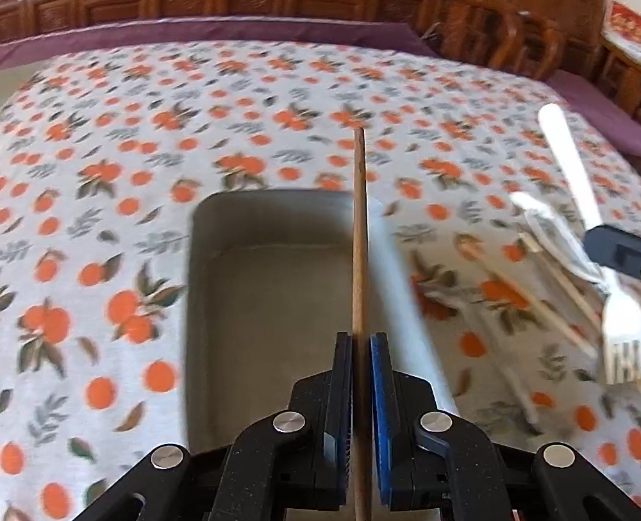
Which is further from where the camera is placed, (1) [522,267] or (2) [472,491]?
(1) [522,267]

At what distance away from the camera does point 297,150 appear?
1.261 feet

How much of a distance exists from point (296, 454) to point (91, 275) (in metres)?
0.245

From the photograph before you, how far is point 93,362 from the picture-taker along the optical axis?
21.6 centimetres

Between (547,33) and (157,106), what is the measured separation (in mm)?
863

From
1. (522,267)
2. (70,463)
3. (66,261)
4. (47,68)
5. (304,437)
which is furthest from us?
(47,68)

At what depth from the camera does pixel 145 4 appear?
0.978 m

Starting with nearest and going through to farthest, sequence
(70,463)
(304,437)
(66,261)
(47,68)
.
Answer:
(304,437), (70,463), (66,261), (47,68)

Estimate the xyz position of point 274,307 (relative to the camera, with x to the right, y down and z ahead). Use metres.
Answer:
(-0.031, 0.031, 0.259)

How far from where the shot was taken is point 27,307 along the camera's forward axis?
229 millimetres

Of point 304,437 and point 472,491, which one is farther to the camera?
point 304,437

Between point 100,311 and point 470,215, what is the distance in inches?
12.70

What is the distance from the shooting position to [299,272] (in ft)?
0.921

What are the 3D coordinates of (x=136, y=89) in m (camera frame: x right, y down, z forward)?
(-0.247, -0.219, 0.442)

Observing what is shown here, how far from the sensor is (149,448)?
0.188 meters

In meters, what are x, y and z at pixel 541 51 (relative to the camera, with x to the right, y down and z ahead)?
(0.568, -0.550, 0.806)

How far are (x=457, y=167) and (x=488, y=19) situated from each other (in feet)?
2.341

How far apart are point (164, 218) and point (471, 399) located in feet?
0.868

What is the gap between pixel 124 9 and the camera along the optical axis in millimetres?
973

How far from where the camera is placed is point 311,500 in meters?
0.069

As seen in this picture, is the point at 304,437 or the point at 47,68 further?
the point at 47,68

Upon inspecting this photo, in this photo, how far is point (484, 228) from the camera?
0.342 meters
